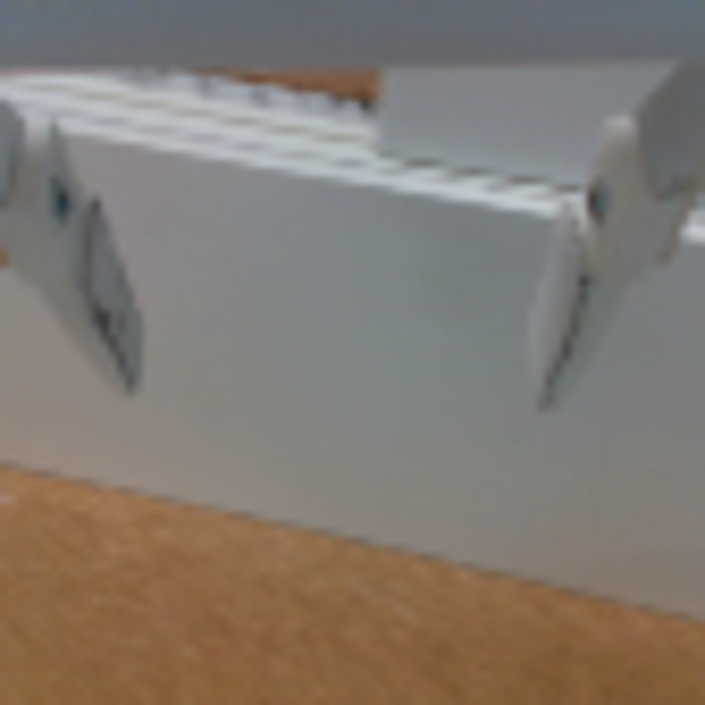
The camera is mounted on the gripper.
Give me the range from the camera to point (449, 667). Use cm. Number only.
46.7
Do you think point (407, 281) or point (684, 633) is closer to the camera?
point (407, 281)
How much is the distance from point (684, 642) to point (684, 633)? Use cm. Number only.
0.5
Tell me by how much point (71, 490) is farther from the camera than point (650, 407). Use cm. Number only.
10.6
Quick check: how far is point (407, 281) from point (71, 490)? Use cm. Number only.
26.3
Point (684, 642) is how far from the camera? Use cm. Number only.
48.7
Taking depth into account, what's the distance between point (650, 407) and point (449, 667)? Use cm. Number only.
17.2
